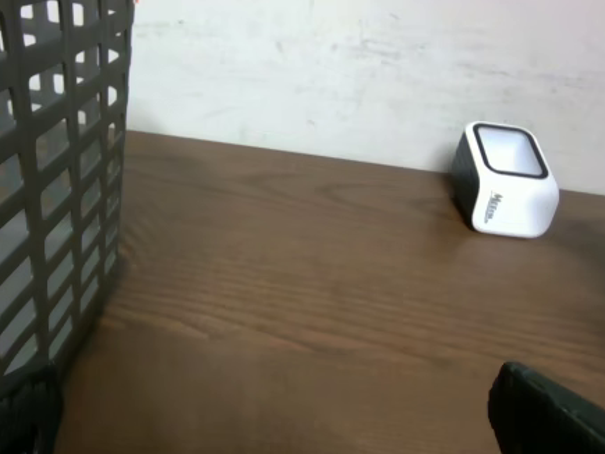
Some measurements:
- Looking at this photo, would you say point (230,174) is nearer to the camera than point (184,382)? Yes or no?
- no
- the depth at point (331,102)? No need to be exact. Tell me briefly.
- 58 centimetres or so.
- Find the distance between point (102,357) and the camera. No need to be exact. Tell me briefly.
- Roughly 29 centimetres.
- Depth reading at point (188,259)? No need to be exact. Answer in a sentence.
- The depth is 39 centimetres.
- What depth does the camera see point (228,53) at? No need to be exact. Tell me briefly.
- Around 55 centimetres.
